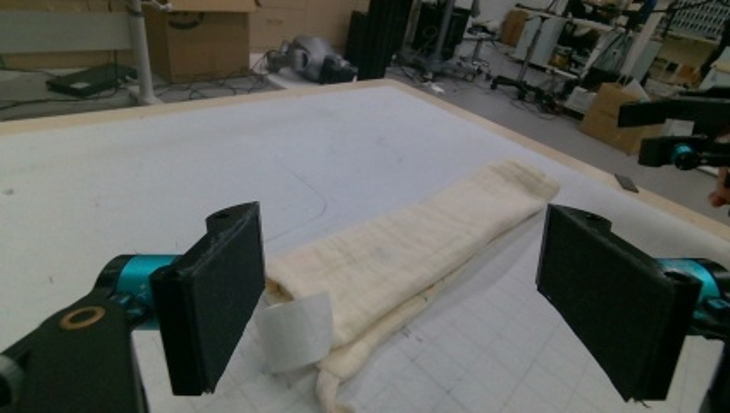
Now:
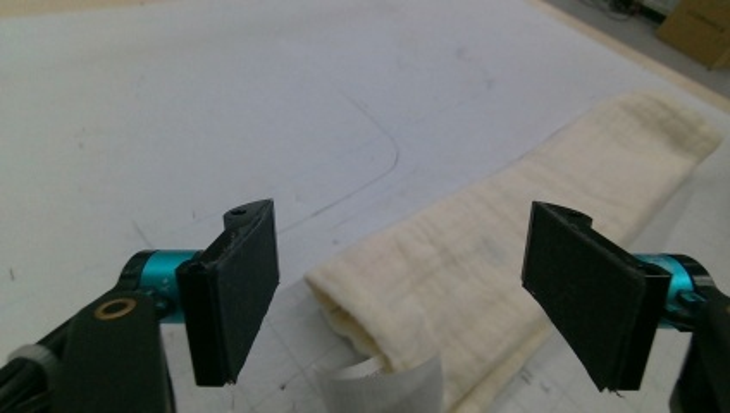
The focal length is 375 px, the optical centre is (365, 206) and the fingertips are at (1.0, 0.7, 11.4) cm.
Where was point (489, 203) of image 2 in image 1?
[383, 228]
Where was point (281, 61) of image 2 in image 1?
[243, 150]
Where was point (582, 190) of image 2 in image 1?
[451, 218]
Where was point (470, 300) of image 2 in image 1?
[364, 282]
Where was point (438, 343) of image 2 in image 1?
[339, 306]
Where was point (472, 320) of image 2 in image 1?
[363, 293]
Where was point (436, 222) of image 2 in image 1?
[344, 239]
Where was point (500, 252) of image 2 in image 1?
[387, 255]
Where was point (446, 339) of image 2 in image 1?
[345, 304]
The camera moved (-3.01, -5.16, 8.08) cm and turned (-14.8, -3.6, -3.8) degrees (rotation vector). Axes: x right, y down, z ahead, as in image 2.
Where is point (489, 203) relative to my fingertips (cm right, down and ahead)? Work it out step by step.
Same point in image 1: (383, 228)
Lens distortion: small
Without the rotation = (383, 228) rotated by (14.8, 3.6, 3.8) degrees = (409, 132)
Parallax in x = 409 - 489 = -80 px
Pixels from centre = 409 - 365 = 44 px
Depth = (focal length * move right - pixels from centre * move ahead) / parallax = (375 * (-3.01) - 44 * 8.08) / (-80) = (-1128.75 - 355.52) / (-80) = -1484.27 / (-80) = 18.6 cm
Right of the camera = (x - centre x) * depth / focal length = (489 - 365) * 18.6 / 375 = 6.2 cm
Down from the camera = (y - centre y) * depth / focal length = (203 - 206) * 18.6 / 375 = -0.1 cm
Offset = (right, down, depth) - fingertips = (6.2, -0.1, 18.6) - (1.0, 0.7, 11.4) = (5.2, -0.8, 7.2) cm
Is that point where the fingertips would close? no
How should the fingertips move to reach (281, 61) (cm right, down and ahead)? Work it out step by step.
Same point in image 1: (243, 150)
Lens distortion: small
Without the rotation = (243, 150) rotated by (14.8, 3.6, 3.8) degrees = (268, 39)
Parallax in y = 39 - 61 = -22 px
Pixels from centre = 39 - 206 = -167 px
Depth = (focal length * move down - pixels from centre * move ahead) / parallax = (375 * (-5.16) - (-167) * 8.08) / (-22) = (-1935 - (-1349.36)) / (-22) = -585.64 / (-22) = 26.6 cm
Right of the camera = (x - centre x) * depth / focal length = (281 - 365) * 26.6 / 375 = -6.0 cm
Down from the camera = (y - centre y) * depth / focal length = (61 - 206) * 26.6 / 375 = -10.3 cm
Offset = (right, down, depth) - fingertips = (-6.0, -10.3, 26.6) - (1.0, 0.7, 11.4) = (-7.0, -11.0, 15.2) cm
Is that point where the fingertips would close? no
